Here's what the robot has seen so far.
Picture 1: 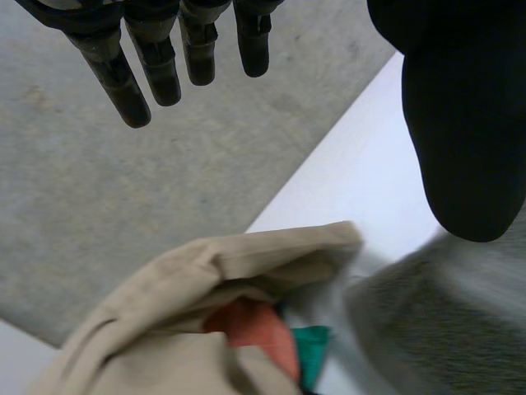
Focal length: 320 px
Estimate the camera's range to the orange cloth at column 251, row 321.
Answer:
It's 282 mm away.
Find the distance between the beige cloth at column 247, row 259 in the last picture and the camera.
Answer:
It's about 245 mm away.
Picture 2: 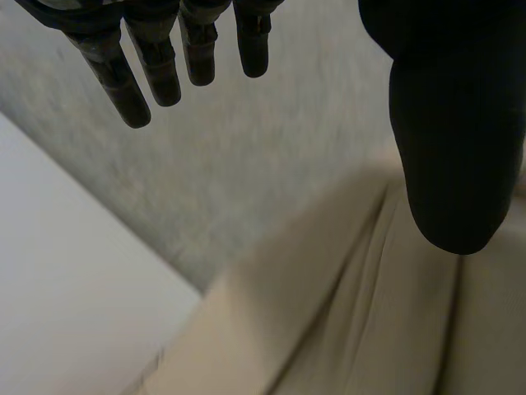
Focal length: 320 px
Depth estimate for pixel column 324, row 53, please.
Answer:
Roughly 502 mm from the viewpoint.
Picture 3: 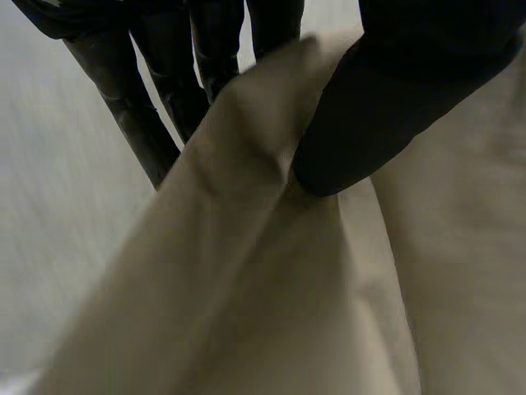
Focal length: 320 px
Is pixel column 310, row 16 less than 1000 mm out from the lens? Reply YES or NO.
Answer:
YES
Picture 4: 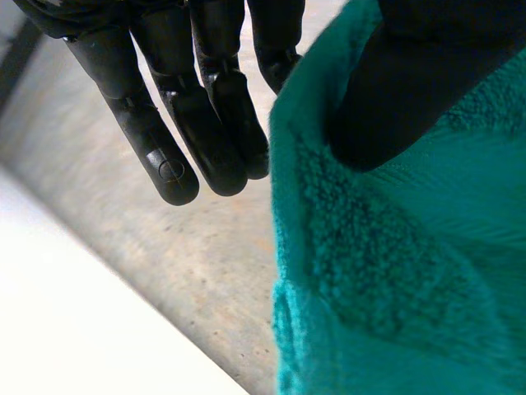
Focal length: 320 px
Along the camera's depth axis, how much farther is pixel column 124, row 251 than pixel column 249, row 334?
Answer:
I'd say 167 mm.
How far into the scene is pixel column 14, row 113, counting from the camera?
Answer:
It's roughly 1056 mm from the lens.
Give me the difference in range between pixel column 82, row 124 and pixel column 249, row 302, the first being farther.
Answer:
My estimate is 323 mm.
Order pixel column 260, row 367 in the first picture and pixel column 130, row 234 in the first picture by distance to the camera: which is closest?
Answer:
Pixel column 260, row 367 in the first picture is nearer.
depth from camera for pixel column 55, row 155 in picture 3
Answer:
About 551 mm.
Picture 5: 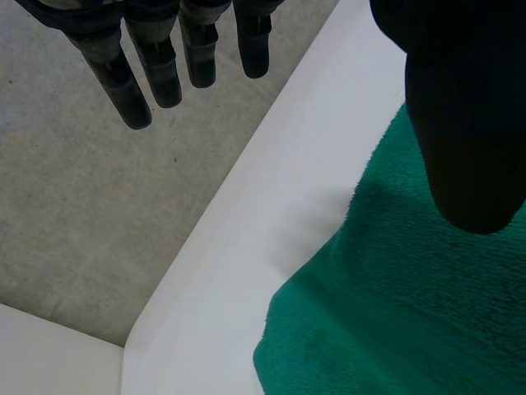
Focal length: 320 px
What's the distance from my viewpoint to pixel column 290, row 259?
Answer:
It's roughly 288 mm from the lens.
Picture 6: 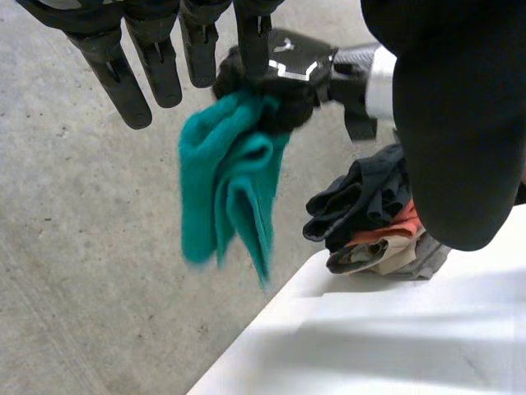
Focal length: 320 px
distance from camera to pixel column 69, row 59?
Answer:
Approximately 680 mm.
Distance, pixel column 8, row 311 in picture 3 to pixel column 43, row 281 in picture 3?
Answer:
Somewhere around 64 mm.
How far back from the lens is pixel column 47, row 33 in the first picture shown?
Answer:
The depth is 496 mm.
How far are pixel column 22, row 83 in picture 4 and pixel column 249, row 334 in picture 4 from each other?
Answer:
approx 1133 mm
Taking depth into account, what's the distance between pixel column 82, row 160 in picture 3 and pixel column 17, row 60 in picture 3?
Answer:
Straight line: 184 mm.
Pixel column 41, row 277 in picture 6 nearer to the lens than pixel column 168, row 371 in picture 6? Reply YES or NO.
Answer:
YES
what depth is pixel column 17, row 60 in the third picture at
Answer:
It's about 529 mm away.
